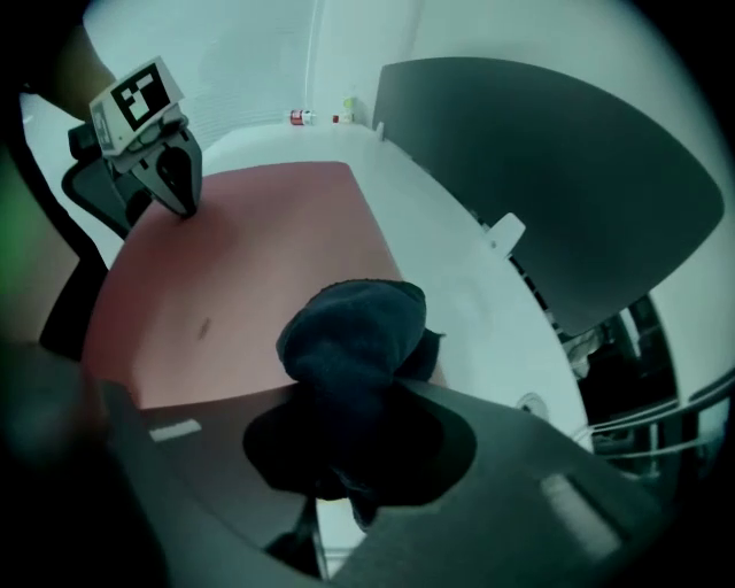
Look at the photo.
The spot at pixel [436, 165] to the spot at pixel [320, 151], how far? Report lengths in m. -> Around 0.256 m, point to point.
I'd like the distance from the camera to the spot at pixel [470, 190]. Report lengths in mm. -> Looks like 231 mm.
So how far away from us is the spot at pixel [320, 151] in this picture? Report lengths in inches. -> It's 12.8 in away.
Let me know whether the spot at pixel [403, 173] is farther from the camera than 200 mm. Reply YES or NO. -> YES
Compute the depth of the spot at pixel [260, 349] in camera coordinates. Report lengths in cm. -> It's 10.2 cm away.
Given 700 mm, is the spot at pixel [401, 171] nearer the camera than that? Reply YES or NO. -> YES
